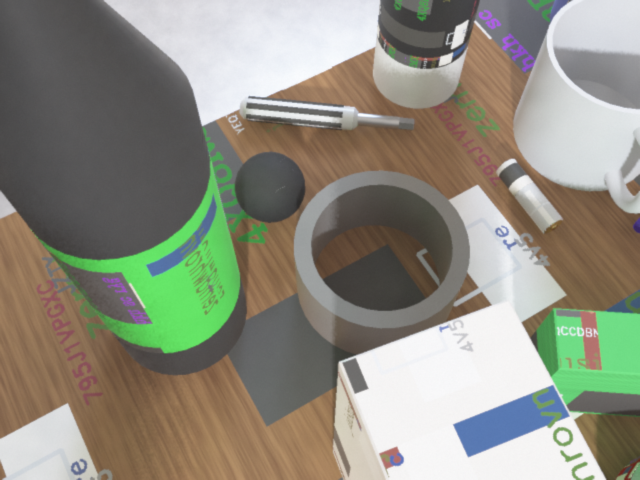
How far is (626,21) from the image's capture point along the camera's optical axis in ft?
1.42

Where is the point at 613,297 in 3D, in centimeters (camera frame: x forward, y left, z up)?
(41.5, -17.3, -3.4)

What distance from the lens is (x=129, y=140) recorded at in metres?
0.22

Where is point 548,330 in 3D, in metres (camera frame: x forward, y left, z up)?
(0.340, -0.110, -0.044)

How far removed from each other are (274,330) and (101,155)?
8.18 inches

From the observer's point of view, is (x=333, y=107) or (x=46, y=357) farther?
(x=333, y=107)

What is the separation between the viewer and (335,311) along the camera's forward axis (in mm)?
361

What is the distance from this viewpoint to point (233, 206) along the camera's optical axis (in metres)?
0.45

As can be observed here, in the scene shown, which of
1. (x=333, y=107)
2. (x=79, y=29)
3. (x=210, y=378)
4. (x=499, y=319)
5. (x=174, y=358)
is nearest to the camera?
(x=79, y=29)

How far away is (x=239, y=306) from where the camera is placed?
38.3 centimetres

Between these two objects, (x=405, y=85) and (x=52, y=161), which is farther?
(x=405, y=85)

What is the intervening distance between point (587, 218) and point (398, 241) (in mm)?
120

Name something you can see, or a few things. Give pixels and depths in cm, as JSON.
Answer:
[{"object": "screwdriver", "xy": [315, 114], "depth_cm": 45.9}]

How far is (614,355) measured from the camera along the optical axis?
0.32 metres

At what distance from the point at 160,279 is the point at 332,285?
0.15m

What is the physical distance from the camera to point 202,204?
0.898 feet

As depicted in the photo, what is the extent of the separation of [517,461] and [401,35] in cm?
28.2

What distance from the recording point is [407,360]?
0.23 m
